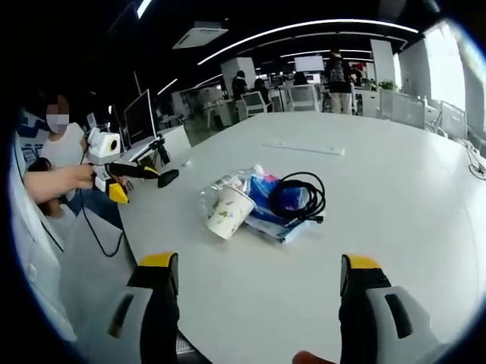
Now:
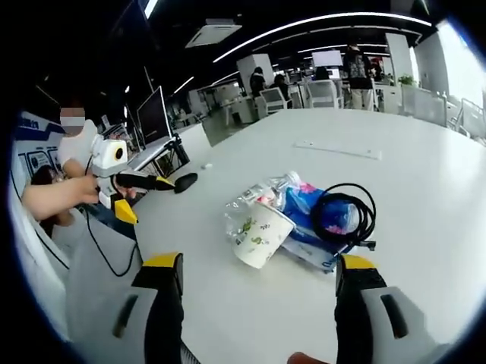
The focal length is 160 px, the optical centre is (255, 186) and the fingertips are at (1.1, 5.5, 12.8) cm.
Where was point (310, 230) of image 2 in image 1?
[268, 210]
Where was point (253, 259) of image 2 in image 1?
[220, 230]
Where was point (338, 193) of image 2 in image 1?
[293, 180]
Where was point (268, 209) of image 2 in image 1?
[233, 191]
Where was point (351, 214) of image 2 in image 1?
[303, 195]
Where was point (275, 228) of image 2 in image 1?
[238, 205]
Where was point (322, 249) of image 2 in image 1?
[277, 223]
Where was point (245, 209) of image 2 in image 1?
[216, 194]
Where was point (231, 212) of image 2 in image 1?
[205, 197]
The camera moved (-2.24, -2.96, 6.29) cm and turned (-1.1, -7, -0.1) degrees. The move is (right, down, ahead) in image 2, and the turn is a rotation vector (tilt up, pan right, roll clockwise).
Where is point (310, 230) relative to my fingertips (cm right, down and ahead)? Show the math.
Same point in image 1: (268, 210)
Lens distortion: too large to triangulate
Estimated depth: about 23.0 cm
Right of the camera: about 8.4 cm
Down from the camera: about 6.9 cm
From the fingertips = (right, down, depth) - fingertips = (8.4, 6.9, 23.0) - (1.1, 5.5, 12.8) = (7.3, 1.4, 10.2) cm
Between the fingers? no
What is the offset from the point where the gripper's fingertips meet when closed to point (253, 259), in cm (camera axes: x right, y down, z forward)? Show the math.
Same point in image 1: (220, 230)
Lens distortion: too large to triangulate
Estimated depth: about 19.4 cm
Right of the camera: about -0.3 cm
Down from the camera: about 9.6 cm
From the fingertips = (right, down, depth) - fingertips = (-0.3, 9.6, 19.4) - (1.1, 5.5, 12.8) = (-1.4, 4.1, 6.6) cm
Between the fingers? no
